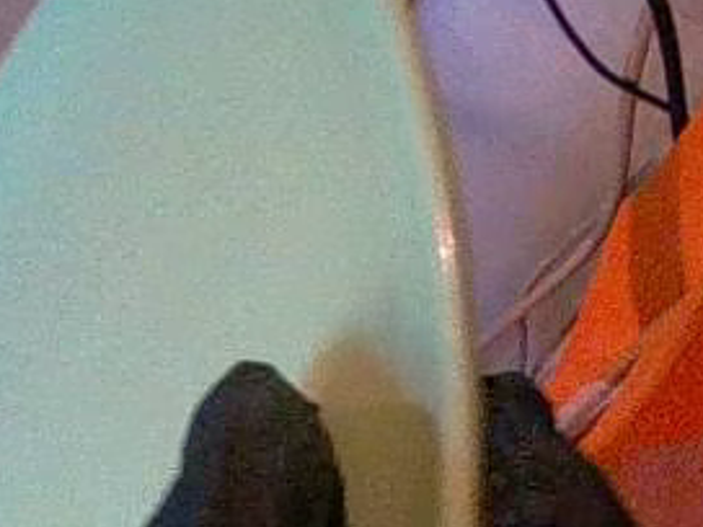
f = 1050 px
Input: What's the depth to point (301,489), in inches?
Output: around 3.0 in
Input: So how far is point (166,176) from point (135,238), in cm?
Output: around 1.2 cm
